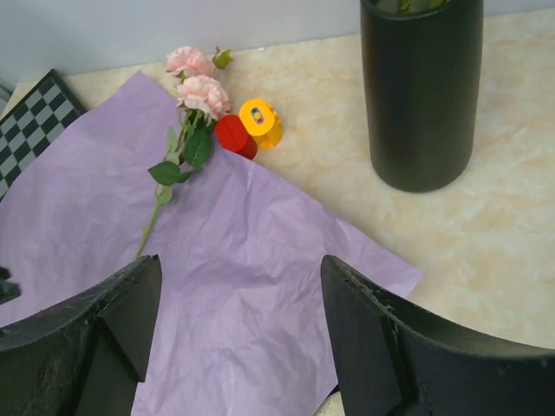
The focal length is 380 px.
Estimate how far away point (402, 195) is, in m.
0.399
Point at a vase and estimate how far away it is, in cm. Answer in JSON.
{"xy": [422, 42], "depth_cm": 23.5}
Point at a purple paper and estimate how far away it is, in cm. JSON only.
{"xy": [244, 236], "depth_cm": 43.0}
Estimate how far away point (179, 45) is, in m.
0.614
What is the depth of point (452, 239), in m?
0.362
